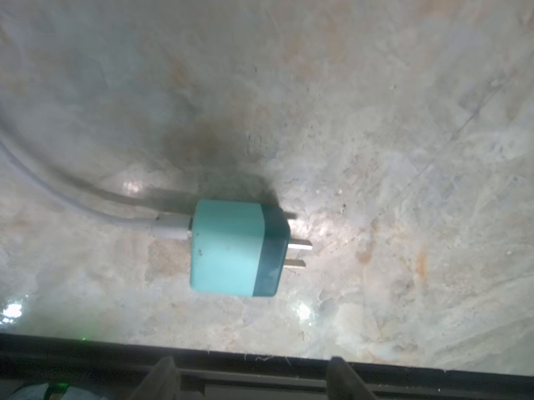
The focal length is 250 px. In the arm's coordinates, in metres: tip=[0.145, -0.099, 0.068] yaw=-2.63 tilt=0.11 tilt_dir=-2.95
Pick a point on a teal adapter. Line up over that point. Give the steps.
Teal adapter: at (234, 248)
Where the gripper would land: (242, 286)
Gap right in the image ≈ -0.003 m
Gap up in the image ≈ 0.023 m
Image right, in the arm's axes = (cos(yaw), sin(yaw)) = (cos(-2.63), sin(-2.63)) = (-0.872, -0.490)
Image up, in the arm's axes = (-sin(yaw), cos(yaw)) = (0.490, -0.872)
Move = gap right * image right + gap up * image up = -0.003 * (-0.872, -0.490) + 0.023 * (0.490, -0.872) = (0.014, -0.019) m
Goal = tip + move = (0.145, -0.099) + (0.014, -0.019) = (0.159, -0.118) m
Distance to move = sqrt(0.014^2 + (-0.019)^2) = 0.024 m
Lined up already (within 0.02 m)? 0.024 >= 0.02, so no
